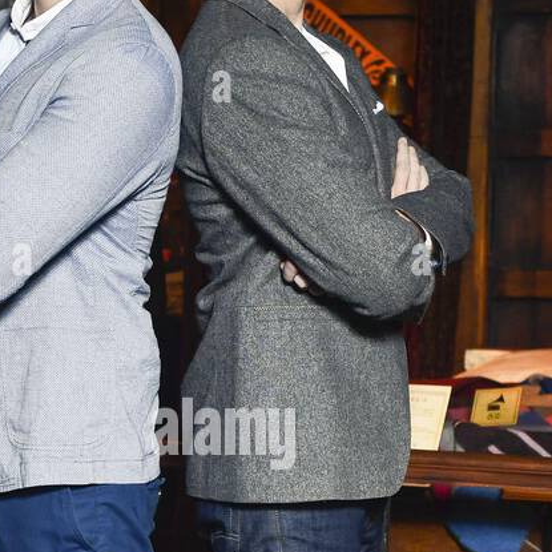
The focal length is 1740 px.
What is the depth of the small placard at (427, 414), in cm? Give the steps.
Edges: (430, 384), (426, 452)
Actual size ≈ 14.5 cm
Apparent size = √((430 − 426)² + (452 − 384)²) = 68 px
Depth = focal length × actual size / apparent size = 1740 × 14.5 / 68 = 371.0 cm
